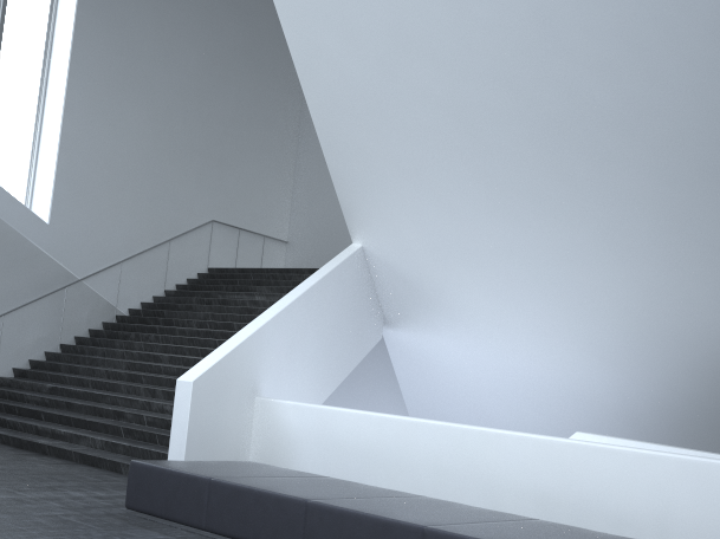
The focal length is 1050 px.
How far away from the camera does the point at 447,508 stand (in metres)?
8.32

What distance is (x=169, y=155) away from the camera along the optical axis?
73.9 ft

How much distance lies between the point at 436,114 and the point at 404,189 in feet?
7.00

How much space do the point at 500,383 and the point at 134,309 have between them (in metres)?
7.82

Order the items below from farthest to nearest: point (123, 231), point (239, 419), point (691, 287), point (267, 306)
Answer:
point (123, 231) > point (267, 306) > point (239, 419) > point (691, 287)

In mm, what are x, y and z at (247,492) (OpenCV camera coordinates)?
(-904, 1789, 8421)

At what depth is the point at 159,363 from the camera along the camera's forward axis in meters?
17.7

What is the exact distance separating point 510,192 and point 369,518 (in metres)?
7.21

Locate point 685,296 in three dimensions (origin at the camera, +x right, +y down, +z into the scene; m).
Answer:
(3.97, 0.32, 12.96)

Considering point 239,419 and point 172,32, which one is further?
point 172,32

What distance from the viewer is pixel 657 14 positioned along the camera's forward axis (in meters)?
10.1

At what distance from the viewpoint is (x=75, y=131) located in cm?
1988

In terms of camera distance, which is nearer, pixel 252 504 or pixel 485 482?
pixel 252 504

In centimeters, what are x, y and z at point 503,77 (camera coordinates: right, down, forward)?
(168, -225, 1233)

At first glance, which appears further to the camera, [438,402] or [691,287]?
[438,402]

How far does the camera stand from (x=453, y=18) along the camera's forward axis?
12171mm

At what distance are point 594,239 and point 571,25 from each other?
3318 mm

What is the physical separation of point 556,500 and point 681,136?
4.00 meters

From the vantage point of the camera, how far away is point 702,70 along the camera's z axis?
404 inches

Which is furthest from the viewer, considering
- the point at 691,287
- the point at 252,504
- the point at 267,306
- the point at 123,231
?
the point at 123,231

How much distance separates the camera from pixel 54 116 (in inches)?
773

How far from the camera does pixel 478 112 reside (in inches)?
517

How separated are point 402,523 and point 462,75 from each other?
6.93 meters
